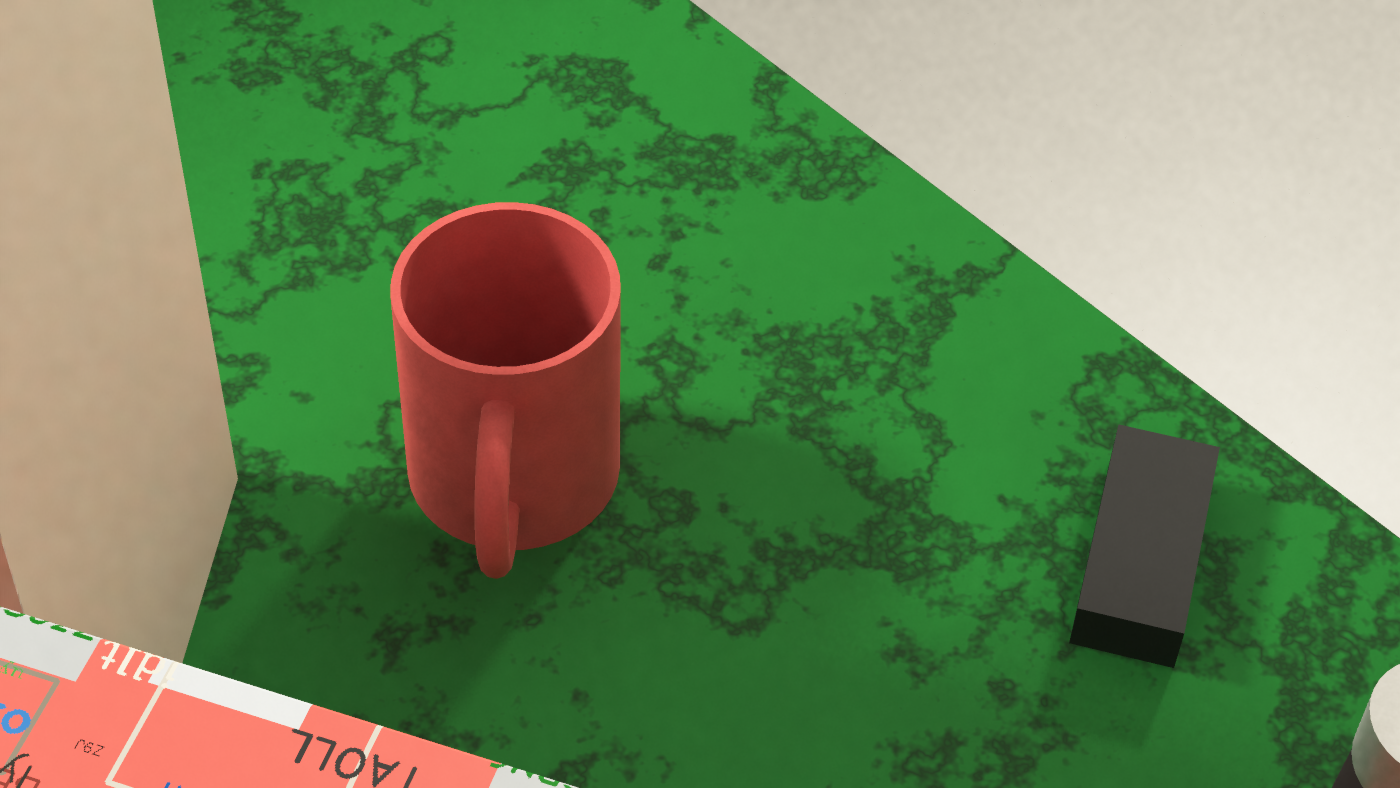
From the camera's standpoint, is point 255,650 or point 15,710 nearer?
point 15,710

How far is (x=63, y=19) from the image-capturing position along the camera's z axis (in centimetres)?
62.6

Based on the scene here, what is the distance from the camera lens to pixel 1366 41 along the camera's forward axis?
2.35 meters

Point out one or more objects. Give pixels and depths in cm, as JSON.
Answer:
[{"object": "block", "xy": [1145, 546], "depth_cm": 82.7}]

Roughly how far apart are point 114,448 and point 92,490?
19 millimetres

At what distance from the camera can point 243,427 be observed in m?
0.87

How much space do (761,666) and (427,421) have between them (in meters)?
0.13

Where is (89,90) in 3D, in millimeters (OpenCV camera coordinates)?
(-150, -75, 653)

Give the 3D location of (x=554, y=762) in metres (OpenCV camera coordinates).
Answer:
(-0.044, 0.110, 0.795)

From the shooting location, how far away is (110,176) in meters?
0.68

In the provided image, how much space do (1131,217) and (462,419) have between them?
148.3cm

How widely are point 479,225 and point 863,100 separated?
58.78 inches

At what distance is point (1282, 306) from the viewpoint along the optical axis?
2149 mm

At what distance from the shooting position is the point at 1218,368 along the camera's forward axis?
6.909ft

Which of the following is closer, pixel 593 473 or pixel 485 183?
pixel 593 473

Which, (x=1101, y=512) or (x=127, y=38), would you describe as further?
(x=1101, y=512)

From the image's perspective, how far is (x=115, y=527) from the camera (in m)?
0.72

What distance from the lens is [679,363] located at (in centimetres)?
89.4
